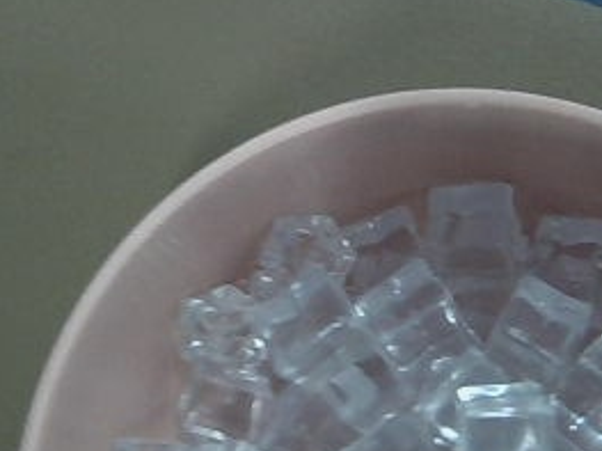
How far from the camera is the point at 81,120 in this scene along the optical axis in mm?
349

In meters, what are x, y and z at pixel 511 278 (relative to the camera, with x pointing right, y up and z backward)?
(0.056, -0.014, -0.284)

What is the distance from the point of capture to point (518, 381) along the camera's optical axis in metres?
0.28

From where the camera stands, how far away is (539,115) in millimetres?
241

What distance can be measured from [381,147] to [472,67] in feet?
0.30

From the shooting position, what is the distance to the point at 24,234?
34.6cm

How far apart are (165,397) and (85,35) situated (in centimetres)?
13.1

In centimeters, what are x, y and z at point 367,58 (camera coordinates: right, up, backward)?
(2.1, 5.4, -34.4)

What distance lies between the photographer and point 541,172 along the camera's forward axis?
27.3 centimetres

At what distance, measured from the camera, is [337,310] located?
280 mm

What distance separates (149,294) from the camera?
0.861ft

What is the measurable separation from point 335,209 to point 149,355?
2.52 inches

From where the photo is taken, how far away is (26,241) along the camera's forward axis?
13.63 inches

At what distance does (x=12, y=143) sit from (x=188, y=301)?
10.5 centimetres

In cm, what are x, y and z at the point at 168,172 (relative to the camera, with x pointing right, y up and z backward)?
(-4.3, 1.7, -34.5)

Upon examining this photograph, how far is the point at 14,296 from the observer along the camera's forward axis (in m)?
0.34

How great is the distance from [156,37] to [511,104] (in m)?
0.15

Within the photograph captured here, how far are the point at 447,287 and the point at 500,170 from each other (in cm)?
3.4
